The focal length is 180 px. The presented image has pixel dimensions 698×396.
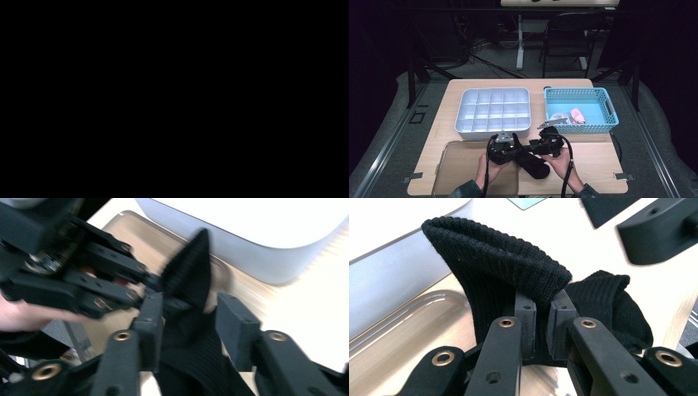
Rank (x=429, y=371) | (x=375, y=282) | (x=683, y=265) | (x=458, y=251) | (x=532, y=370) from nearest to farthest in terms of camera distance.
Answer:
(x=429, y=371)
(x=458, y=251)
(x=375, y=282)
(x=532, y=370)
(x=683, y=265)

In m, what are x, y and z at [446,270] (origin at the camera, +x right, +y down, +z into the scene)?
(-0.073, -0.025, 0.175)

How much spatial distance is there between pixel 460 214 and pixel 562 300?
10.0 cm

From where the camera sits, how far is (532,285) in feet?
0.297

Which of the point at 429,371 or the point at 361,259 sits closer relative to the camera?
the point at 429,371

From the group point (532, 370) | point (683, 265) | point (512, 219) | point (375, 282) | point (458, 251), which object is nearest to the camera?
point (458, 251)

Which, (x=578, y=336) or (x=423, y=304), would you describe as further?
(x=423, y=304)

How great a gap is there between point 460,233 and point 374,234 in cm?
15.9

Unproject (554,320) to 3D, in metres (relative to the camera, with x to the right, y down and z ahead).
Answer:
(0.015, 0.011, 0.085)

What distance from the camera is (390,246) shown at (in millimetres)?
106

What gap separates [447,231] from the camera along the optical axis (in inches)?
3.14

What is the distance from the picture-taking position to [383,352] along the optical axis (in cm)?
14.5

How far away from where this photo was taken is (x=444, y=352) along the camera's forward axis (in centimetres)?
6.2

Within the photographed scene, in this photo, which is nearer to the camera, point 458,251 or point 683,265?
point 458,251

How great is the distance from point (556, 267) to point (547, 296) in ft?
0.049

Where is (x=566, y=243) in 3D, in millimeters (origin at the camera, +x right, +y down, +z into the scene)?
(56, -70, 237)

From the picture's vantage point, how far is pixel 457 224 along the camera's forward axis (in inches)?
3.14

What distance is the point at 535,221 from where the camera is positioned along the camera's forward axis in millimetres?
245

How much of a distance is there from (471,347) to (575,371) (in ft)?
0.352

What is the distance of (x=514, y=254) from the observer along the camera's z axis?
86mm

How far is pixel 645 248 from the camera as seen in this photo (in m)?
0.065

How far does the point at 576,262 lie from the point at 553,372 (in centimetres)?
13.2

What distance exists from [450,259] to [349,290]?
0.233ft
